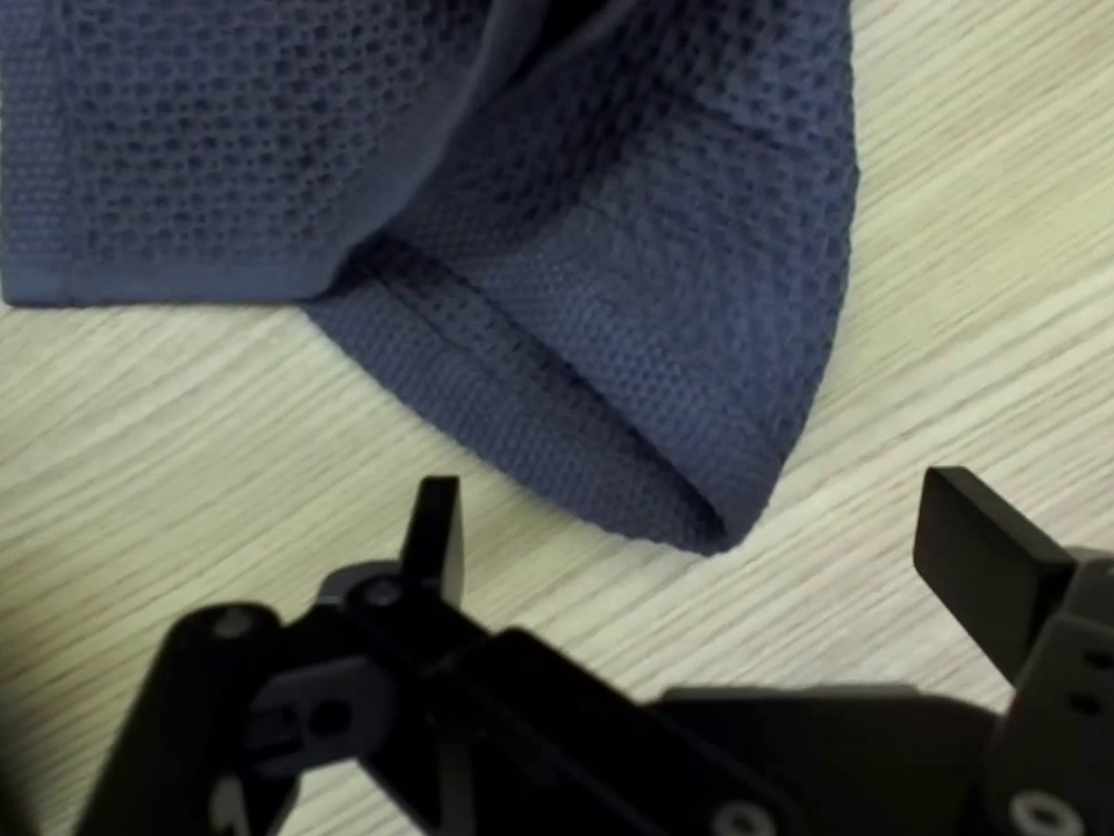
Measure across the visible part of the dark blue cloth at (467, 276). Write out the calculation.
Actual size ≈ 18.1 cm
Endpoints: (1, 276), (845, 276)
Size in the image = 845 - 1 = 844 px
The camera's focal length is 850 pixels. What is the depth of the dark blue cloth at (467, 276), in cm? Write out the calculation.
Depth = focal length × actual size / size in the image = 850 × 18.1 / 844 = 18.2 cm
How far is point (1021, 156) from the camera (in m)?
0.197
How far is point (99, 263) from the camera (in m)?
0.190
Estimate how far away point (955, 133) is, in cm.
19.7
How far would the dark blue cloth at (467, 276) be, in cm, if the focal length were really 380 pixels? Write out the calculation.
Depth = focal length × actual size / size in the image = 380 × 18.1 / 844 = 8.1 cm
